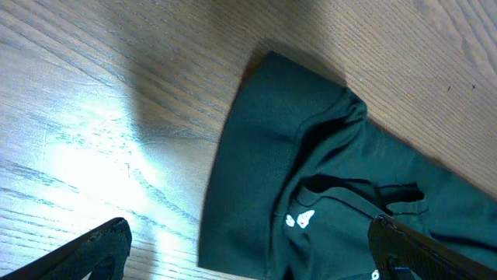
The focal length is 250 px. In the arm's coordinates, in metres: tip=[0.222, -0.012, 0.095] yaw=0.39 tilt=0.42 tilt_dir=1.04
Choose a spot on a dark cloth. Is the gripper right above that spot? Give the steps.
Dark cloth: at (307, 159)
Spot straight below the gripper: (202, 157)
Error right in the image ≈ 0.086 m
Error up in the image ≈ -0.005 m
Image right, in the arm's axes = (cos(yaw), sin(yaw)) = (cos(0.39), sin(0.39)) = (0.925, 0.380)
Image up, in the arm's axes = (-sin(yaw), cos(yaw)) = (-0.380, 0.925)
Move = error right * image right + error up * image up = 0.086 * (0.925, 0.380) + (-0.005) * (-0.380, 0.925) = (0.081, 0.028) m
Target = tip + move = (0.222, -0.012) + (0.081, 0.028) = (0.303, 0.016) m
Distance to move = sqrt(0.081^2 + 0.028^2) = 0.086 m
Lined up (within 0.02 m)? 0.086 >= 0.02, so no
